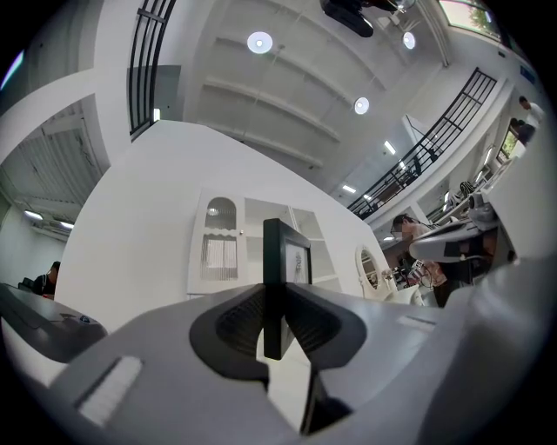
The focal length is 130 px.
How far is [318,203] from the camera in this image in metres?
1.89

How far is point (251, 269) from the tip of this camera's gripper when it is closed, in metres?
0.87

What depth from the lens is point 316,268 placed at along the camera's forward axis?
110.0 centimetres

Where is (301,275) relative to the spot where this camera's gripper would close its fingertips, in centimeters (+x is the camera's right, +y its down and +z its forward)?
(2.1, 1.0, 3.5)

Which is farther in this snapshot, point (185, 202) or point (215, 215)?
point (185, 202)

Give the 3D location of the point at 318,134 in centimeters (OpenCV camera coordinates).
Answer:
(168.6, -347.8, 457.6)

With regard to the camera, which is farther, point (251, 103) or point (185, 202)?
point (251, 103)

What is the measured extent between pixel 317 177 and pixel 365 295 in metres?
5.99

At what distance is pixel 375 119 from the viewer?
11.954ft

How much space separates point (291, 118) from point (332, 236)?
4.49 m

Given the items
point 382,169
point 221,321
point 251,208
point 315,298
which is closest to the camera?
point 221,321

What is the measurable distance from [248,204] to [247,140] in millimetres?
4321

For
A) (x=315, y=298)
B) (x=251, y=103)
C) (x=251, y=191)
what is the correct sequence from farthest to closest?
(x=251, y=103)
(x=251, y=191)
(x=315, y=298)

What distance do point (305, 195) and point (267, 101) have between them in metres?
3.76

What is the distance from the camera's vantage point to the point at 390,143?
443.0 cm

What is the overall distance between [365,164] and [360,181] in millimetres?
1035

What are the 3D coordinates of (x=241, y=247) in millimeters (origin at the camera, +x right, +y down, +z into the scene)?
(-196, 148, 702)

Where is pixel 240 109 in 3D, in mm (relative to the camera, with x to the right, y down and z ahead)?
(-1142, -3529, 3317)

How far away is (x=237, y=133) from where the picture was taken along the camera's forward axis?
3962 mm

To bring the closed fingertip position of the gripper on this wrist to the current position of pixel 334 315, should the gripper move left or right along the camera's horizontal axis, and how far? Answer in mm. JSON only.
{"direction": "right", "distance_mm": 22}

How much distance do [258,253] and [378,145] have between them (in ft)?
23.07

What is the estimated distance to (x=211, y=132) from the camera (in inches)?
70.24

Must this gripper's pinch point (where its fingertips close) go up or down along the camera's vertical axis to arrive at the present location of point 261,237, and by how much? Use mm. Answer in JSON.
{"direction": "down", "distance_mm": 55}

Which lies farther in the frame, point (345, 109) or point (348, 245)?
point (345, 109)

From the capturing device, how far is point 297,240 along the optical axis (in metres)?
0.14

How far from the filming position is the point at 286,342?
0.10m

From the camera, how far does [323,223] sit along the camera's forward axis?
5.363 ft
